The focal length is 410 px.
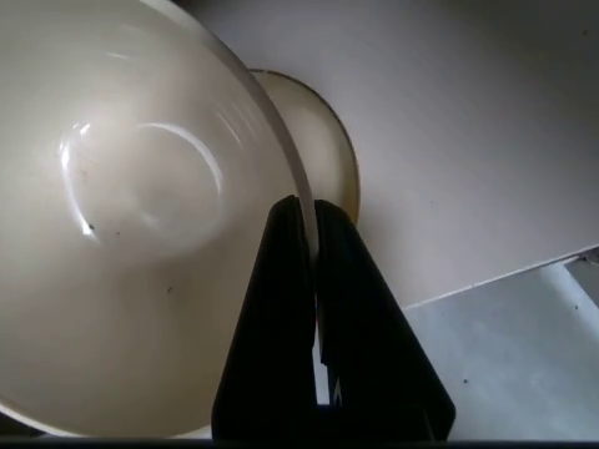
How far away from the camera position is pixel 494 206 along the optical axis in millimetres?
201

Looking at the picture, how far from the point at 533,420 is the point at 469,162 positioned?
45.3cm

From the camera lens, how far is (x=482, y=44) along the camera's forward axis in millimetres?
214

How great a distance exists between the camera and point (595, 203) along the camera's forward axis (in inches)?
7.33

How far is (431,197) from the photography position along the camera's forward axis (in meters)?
0.213

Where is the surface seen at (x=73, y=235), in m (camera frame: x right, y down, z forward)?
(-0.100, 0.005, 0.174)

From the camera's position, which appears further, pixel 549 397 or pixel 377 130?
pixel 549 397

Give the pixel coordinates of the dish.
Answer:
[336,137]

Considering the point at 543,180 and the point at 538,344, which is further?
the point at 538,344

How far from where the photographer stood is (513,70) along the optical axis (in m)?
0.207

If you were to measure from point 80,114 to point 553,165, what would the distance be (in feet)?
0.694

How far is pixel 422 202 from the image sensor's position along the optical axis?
0.214 metres

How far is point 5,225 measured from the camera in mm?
160

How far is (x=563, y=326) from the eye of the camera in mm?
502

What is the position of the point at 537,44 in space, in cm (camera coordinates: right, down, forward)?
(11.6, -8.9, 20.4)

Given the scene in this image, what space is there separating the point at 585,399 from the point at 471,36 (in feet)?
1.559

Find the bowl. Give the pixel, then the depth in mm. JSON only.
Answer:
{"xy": [68, 225], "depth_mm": 174}

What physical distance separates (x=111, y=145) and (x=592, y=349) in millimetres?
558
